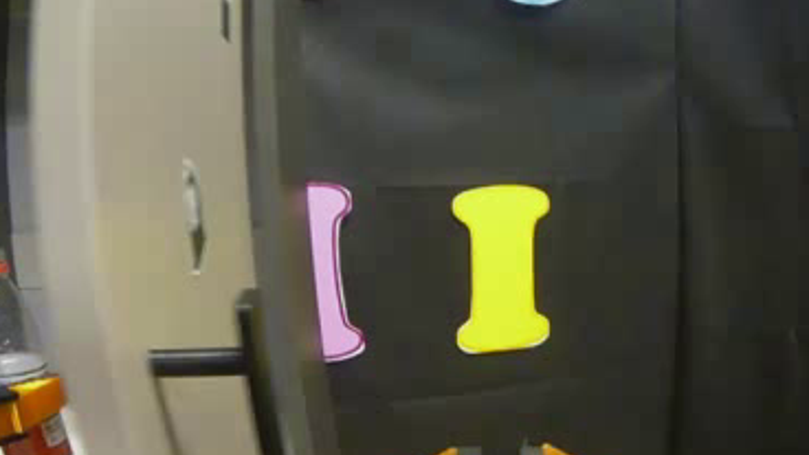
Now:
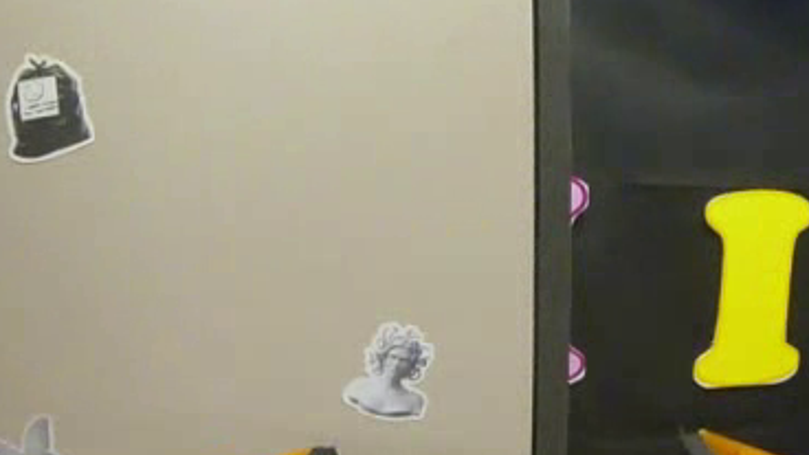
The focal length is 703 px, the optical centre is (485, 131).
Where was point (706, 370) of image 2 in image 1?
[468, 339]
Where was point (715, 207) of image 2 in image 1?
[461, 202]
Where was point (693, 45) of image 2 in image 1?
[437, 64]
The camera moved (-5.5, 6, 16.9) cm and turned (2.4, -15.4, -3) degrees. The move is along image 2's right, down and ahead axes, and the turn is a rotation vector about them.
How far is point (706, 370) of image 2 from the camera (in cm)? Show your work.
In image 1: (468, 339)
Lens distortion: too large to triangulate
Depth ≈ 82.0 cm
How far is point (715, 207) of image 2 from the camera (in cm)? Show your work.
In image 1: (461, 202)
Lens distortion: too large to triangulate
Depth ≈ 85.5 cm
